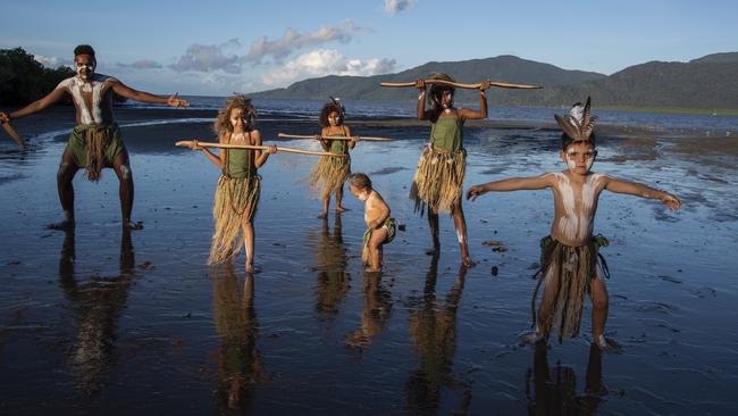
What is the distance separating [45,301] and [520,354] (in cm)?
356

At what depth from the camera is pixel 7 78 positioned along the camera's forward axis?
3847 centimetres

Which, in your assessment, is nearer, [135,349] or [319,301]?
[135,349]

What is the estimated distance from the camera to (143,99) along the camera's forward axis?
780 cm

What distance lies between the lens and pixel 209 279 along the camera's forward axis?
5.94 m

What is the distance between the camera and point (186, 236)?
7.57 metres

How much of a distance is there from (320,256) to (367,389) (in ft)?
10.8

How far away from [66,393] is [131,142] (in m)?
17.8

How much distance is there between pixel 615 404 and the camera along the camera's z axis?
3.77m

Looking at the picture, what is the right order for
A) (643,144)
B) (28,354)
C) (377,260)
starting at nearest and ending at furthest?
(28,354)
(377,260)
(643,144)

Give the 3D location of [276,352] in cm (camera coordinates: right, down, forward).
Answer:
(-60, 94, 428)

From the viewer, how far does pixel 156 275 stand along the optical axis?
595cm

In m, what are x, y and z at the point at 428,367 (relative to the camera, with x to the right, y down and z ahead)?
(0.37, 1.00, 4.14)

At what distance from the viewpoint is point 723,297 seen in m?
5.89

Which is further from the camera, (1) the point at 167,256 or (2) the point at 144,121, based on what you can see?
(2) the point at 144,121

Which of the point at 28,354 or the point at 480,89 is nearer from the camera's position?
the point at 28,354

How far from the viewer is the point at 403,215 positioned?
9531 millimetres

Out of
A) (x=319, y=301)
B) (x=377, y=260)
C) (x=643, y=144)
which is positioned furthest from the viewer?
(x=643, y=144)

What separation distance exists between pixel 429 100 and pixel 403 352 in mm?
3602

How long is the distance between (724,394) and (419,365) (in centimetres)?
181

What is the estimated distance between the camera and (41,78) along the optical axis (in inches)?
1706

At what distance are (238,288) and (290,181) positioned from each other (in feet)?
23.2

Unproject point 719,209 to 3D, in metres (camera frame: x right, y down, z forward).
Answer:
(5.76, 0.03, 10.88)
